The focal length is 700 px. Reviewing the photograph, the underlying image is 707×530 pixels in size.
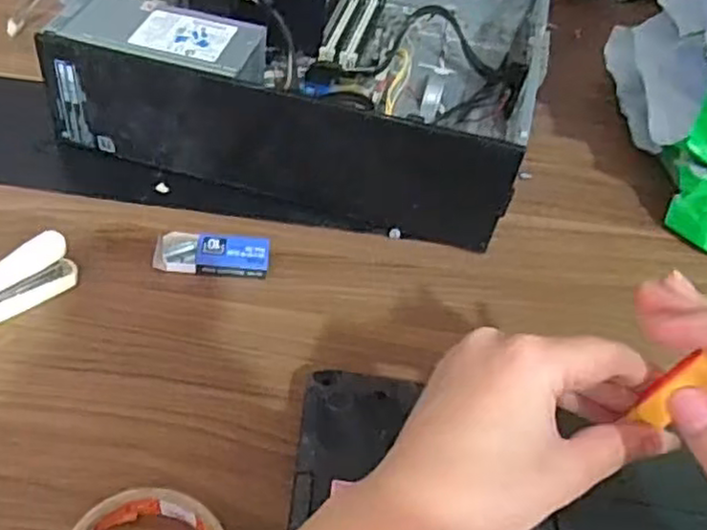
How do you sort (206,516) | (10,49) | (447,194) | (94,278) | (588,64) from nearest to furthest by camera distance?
(206,516) → (94,278) → (447,194) → (10,49) → (588,64)

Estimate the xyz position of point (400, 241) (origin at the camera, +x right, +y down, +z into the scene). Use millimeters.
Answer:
(34, -18, 551)

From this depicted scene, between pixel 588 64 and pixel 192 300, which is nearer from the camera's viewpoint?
pixel 192 300

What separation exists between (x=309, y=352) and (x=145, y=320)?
0.113 meters

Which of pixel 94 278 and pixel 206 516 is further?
pixel 94 278

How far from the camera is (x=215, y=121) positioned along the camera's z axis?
0.524m

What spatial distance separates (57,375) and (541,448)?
297 millimetres

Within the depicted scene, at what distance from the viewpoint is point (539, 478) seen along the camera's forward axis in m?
0.268

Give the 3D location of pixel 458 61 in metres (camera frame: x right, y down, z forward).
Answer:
(0.101, -0.202, 0.720)

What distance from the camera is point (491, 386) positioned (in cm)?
26.9

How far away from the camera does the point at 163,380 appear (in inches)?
17.16

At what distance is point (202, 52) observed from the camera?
51.2 cm

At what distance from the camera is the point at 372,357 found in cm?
46.9

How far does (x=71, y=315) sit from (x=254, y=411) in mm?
141

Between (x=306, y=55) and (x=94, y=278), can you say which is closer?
(x=94, y=278)

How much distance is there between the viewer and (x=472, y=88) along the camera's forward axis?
690 millimetres

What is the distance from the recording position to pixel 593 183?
634mm

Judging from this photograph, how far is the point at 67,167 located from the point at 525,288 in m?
0.393

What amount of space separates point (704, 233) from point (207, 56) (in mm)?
404

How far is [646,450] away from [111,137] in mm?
440

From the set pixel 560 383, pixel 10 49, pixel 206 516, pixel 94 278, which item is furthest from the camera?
pixel 10 49

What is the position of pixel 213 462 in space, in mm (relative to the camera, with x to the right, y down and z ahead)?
(-82, 115, 401)

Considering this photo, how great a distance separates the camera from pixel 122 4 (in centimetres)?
54.7
